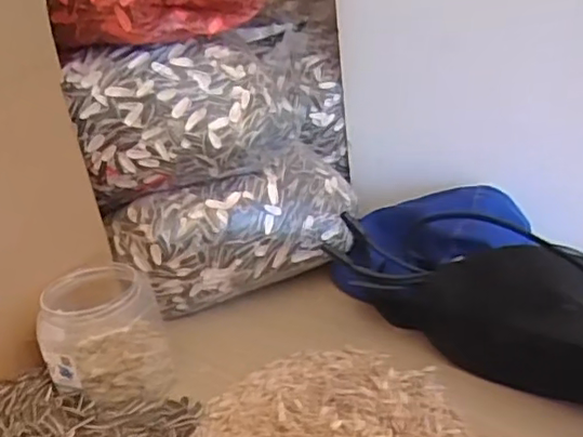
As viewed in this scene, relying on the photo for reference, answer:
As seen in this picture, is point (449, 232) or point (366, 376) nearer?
point (366, 376)

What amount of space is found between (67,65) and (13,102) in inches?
2.63

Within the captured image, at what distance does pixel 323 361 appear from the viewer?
0.596 metres

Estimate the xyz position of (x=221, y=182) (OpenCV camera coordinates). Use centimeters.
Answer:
(-7.2, -3.7, 66.0)

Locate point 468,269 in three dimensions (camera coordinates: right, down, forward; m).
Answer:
(0.163, 0.047, 0.589)

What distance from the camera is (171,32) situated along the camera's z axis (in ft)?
1.990

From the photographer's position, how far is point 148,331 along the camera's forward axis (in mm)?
630

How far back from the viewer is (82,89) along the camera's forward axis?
61.9 cm

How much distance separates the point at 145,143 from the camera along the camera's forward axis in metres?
0.630

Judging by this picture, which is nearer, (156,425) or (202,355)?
(156,425)

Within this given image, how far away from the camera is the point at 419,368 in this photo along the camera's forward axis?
57.8 cm

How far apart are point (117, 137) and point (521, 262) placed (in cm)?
39.6

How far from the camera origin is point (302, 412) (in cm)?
53.3

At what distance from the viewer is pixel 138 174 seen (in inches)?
25.58

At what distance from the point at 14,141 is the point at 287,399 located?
34.5 centimetres

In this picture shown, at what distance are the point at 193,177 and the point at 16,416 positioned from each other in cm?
26.9

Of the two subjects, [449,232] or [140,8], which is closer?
[140,8]

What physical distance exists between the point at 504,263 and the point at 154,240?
33.0 cm

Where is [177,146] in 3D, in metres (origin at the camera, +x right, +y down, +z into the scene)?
(-0.111, -0.070, 0.630)

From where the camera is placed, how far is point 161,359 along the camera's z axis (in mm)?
590

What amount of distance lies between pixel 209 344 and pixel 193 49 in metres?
0.298
